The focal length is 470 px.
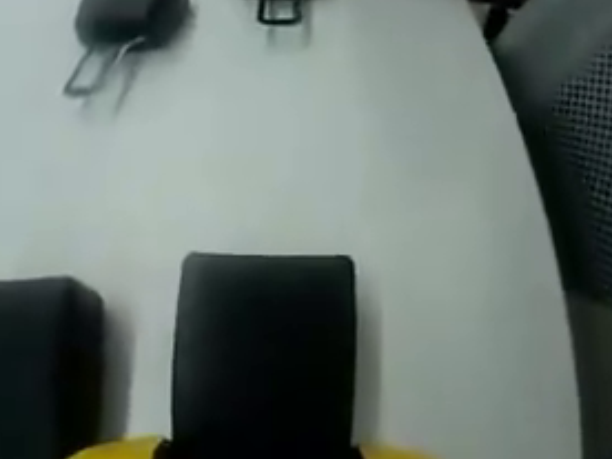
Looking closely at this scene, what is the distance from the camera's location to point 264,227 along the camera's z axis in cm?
16.9

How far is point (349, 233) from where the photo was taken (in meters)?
0.168

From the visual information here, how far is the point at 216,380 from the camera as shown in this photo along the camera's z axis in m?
0.115

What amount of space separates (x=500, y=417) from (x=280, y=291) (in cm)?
8.6

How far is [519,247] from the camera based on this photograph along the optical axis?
167 millimetres

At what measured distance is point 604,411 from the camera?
15.5 cm

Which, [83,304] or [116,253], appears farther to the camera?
[116,253]

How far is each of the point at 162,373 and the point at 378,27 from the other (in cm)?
18.8

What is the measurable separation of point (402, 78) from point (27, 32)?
0.214 metres

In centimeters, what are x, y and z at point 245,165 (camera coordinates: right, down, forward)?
(-2.4, -2.5, 18.1)

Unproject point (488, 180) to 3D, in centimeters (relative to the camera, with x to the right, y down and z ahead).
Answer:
(7.4, -1.9, 18.0)

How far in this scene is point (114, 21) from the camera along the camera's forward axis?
0.197 meters

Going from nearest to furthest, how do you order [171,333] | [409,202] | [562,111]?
[171,333] → [409,202] → [562,111]

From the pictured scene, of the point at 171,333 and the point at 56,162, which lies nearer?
the point at 171,333

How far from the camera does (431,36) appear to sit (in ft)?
0.724

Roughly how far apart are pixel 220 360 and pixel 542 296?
0.383ft

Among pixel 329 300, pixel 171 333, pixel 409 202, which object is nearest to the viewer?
pixel 329 300

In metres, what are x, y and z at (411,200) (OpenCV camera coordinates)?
(0.040, -0.011, 0.175)

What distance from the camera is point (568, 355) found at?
0.147 metres

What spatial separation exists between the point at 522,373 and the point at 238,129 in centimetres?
14.3

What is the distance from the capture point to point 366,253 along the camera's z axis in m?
0.165

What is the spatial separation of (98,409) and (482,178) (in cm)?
16.4
